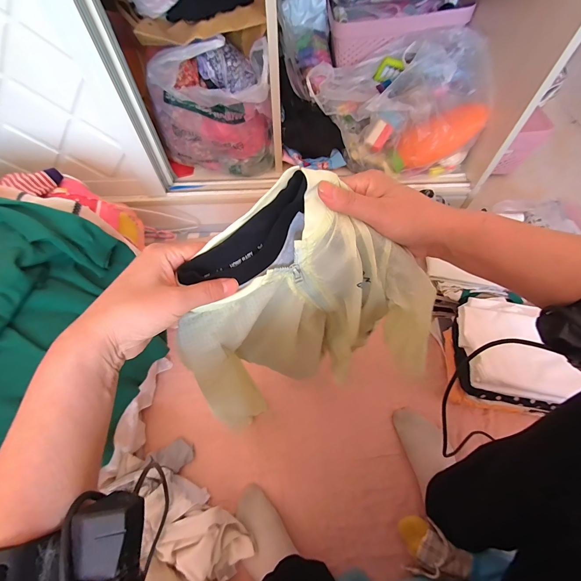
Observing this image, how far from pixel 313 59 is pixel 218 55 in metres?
0.287

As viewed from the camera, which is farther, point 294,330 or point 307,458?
point 307,458

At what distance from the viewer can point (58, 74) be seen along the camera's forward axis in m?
0.555

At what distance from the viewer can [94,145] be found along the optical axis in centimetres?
68.9

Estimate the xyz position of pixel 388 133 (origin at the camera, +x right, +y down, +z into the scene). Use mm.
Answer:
(245, -393, 742)

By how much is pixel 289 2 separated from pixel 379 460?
118.6 cm

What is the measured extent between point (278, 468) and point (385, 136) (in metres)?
0.801

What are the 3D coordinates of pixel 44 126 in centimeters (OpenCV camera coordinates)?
(-53.9, -35.9, 65.0)

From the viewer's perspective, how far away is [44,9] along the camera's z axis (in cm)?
47.5

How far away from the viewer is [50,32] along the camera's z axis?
50.0 cm

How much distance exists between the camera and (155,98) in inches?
28.12

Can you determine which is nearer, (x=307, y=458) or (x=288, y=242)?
(x=288, y=242)

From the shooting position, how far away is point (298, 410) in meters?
0.629

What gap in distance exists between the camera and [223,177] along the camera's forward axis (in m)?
0.856

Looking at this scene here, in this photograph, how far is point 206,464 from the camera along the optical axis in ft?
1.937

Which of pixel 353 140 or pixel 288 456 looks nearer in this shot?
pixel 288 456

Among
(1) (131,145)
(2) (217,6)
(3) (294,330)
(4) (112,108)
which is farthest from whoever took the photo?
(2) (217,6)

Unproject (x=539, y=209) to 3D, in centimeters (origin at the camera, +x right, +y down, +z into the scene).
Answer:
(62.3, -20.2, 74.4)

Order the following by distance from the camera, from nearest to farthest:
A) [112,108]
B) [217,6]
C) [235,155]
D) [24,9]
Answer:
[24,9], [112,108], [235,155], [217,6]

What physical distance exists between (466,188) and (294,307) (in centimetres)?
73.8

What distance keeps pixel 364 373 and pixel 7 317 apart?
2.040 ft

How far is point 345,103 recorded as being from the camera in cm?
81.8

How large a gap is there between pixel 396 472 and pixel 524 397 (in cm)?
27.5
